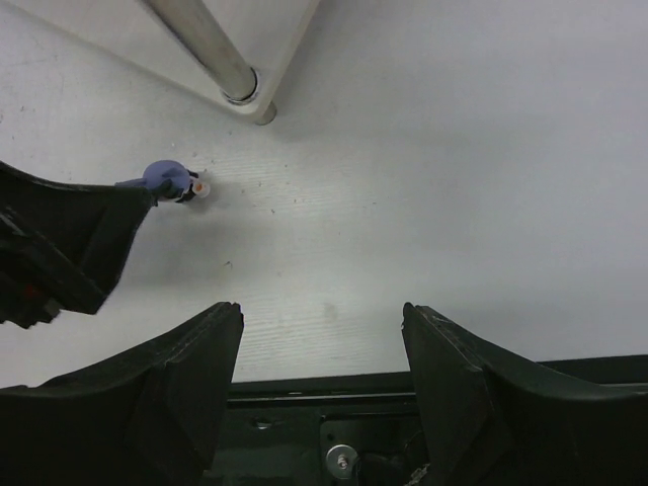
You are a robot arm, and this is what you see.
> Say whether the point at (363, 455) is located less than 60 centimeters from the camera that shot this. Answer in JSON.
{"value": true}
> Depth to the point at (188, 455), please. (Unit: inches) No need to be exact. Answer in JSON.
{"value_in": 4}
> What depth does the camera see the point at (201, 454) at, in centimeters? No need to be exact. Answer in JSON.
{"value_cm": 11}
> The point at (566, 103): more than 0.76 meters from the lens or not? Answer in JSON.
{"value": false}
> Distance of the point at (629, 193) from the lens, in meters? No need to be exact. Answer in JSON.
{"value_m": 0.32}
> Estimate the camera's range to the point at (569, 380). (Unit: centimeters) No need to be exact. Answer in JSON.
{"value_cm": 8}
